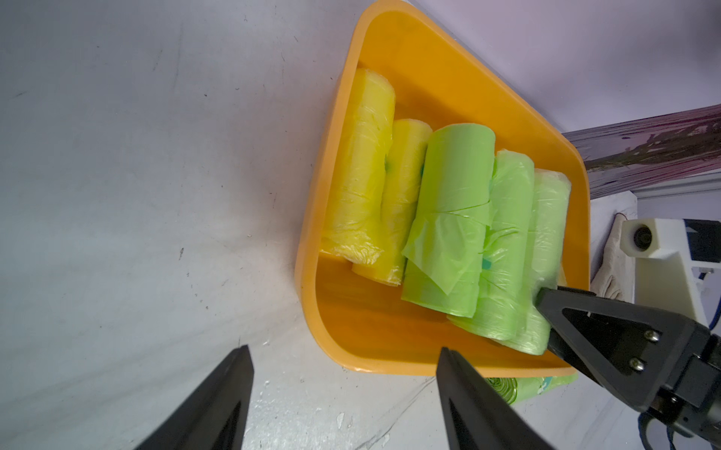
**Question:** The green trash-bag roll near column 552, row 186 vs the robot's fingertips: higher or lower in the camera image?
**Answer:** higher

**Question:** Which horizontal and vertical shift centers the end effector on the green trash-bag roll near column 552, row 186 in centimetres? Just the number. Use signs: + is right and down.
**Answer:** [17.0, -1.5]

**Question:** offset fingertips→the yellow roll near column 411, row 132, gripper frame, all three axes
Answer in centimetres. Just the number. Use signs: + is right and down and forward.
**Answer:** [4.7, -5.5, 15.9]

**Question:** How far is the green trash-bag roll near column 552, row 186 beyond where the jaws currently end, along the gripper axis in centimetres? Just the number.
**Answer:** 14.5

